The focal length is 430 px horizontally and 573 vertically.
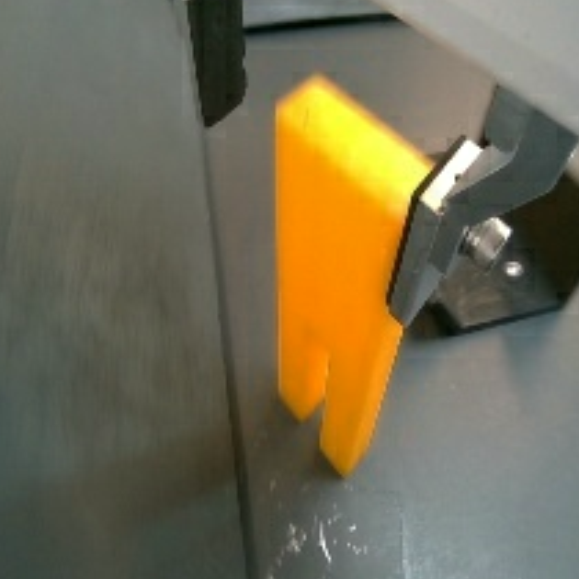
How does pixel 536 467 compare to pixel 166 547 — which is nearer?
pixel 166 547

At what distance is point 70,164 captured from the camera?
0.748 feet

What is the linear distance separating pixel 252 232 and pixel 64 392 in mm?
164

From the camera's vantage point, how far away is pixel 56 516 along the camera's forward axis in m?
0.153

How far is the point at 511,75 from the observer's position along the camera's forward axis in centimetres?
6.8

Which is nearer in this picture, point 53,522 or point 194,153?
point 53,522

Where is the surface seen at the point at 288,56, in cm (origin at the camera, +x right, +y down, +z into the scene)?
(-0.1, -17.0, 41.2)

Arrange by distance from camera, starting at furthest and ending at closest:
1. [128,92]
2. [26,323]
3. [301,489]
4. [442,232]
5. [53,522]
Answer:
[128,92] → [301,489] → [26,323] → [53,522] → [442,232]

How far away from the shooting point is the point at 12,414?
0.157m

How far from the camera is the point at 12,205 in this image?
0.192 m

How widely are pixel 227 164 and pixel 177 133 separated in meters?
0.043

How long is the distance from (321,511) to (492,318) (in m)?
0.141

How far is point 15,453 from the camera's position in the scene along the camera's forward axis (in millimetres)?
152

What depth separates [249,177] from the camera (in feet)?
1.105

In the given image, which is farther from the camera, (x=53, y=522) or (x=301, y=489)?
(x=301, y=489)

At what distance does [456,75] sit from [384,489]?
12.13 inches

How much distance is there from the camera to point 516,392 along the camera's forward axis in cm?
25.8

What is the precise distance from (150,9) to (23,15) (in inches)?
5.61

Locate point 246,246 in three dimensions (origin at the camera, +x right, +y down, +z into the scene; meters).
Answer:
(-0.030, -0.023, 0.305)

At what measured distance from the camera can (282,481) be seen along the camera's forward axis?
23.3cm

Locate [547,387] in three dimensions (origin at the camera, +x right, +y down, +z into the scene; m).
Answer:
(0.155, 0.044, 0.259)

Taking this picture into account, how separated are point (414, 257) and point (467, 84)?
33.8cm

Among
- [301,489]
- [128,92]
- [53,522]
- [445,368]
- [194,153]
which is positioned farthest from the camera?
[194,153]
